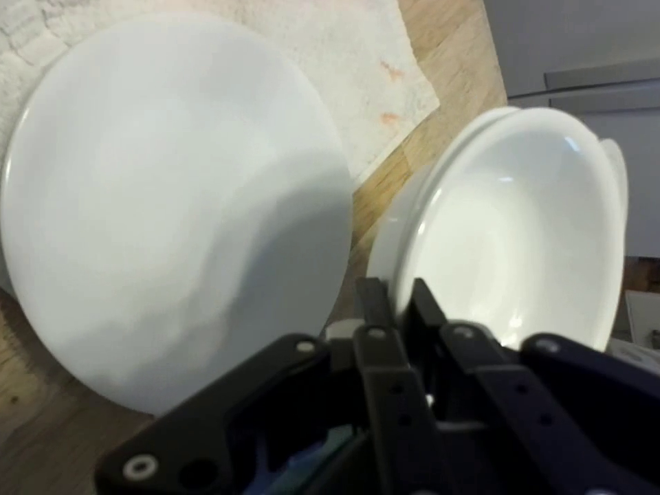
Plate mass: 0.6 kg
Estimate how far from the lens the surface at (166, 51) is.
roughly 19.6 centimetres

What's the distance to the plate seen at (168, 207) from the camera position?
roughly 20.9 centimetres

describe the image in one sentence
A black gripper holds white bowls by the rim next to a white plate and a paper towel on a wooden surface.

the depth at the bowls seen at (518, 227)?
roughly 22.1 centimetres

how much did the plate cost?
Can't tell the plate's price from a photo.

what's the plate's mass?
0.6 kg

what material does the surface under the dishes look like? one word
Wood

